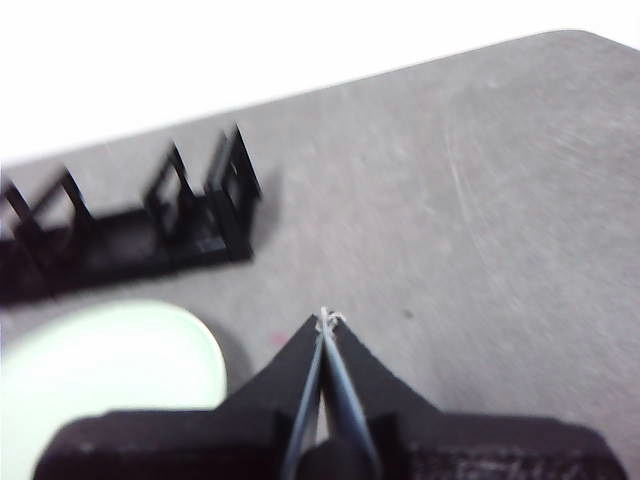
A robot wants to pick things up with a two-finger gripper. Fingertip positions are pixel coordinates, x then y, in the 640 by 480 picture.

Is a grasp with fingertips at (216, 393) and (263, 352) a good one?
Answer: No

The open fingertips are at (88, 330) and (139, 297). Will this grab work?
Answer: No

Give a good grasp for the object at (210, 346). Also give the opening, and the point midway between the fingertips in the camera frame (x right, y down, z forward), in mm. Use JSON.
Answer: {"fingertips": [[179, 354], [224, 320]], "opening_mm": 38, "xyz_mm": [-90, 70, 322]}

